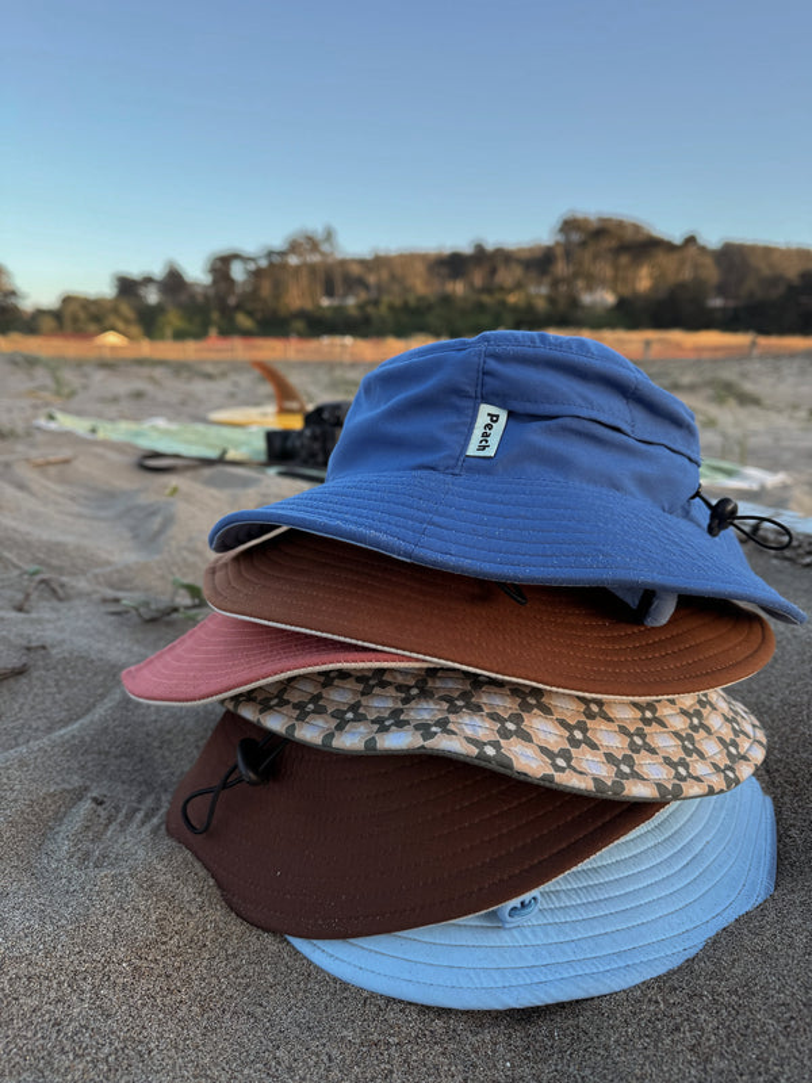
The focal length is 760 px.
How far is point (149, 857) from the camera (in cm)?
41.2
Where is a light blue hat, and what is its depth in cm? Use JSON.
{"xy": [585, 915], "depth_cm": 36.0}
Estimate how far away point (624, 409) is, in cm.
40.8
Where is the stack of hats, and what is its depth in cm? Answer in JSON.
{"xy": [486, 689], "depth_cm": 35.3}
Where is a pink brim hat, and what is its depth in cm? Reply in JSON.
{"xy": [244, 659], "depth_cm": 39.2}
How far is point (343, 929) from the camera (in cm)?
35.6
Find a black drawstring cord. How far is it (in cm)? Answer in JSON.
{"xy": [248, 773], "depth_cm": 39.1}
